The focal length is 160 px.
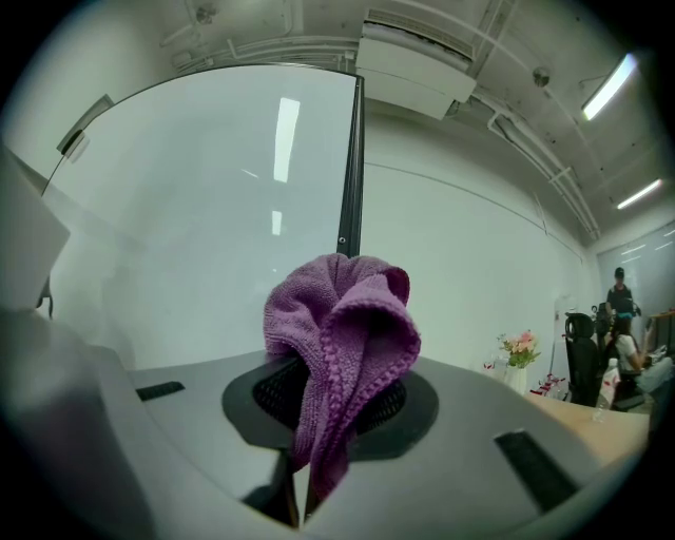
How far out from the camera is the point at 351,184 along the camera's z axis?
15.0cm

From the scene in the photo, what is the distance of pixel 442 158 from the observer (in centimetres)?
108.3

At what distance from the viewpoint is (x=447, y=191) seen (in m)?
0.997

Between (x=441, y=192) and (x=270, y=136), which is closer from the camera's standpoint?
(x=270, y=136)

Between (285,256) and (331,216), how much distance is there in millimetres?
55

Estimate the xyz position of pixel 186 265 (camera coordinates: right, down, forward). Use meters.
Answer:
(-0.142, 0.001, 0.121)

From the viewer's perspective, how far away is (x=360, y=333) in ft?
0.228

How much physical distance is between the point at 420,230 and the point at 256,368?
1061 mm

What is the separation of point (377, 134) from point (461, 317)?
4.988ft

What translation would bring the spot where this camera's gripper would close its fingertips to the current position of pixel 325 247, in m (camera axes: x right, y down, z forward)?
(0.000, -0.068, 0.026)

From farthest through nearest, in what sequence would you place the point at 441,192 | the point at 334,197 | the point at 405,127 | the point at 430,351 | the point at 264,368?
the point at 405,127, the point at 441,192, the point at 430,351, the point at 334,197, the point at 264,368

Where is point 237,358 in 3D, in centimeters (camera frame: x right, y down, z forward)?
(-5.1, 5.0, 7.0)

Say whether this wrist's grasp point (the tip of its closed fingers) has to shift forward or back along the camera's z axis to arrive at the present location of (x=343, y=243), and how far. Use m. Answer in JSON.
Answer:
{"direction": "forward", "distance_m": 0.027}

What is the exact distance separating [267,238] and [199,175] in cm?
12.9

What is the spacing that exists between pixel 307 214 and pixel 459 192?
1.428 metres

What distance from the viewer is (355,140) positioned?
169mm

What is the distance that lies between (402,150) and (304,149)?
134.8 cm

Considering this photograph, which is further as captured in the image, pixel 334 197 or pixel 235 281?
pixel 334 197

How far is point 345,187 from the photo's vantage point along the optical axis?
14.8 cm

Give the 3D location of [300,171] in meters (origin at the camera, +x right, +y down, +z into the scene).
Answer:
(-0.036, -0.097, 0.151)

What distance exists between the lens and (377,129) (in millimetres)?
1136

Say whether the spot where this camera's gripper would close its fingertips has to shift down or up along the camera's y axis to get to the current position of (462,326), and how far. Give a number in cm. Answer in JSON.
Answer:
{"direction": "down", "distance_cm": 31.5}

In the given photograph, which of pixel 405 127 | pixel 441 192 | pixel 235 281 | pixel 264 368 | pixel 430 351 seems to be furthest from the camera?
pixel 405 127

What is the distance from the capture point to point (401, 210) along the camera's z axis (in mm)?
941

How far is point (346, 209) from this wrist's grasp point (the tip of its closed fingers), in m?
0.111

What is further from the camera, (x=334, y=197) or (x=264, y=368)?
(x=334, y=197)

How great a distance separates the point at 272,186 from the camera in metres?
0.145
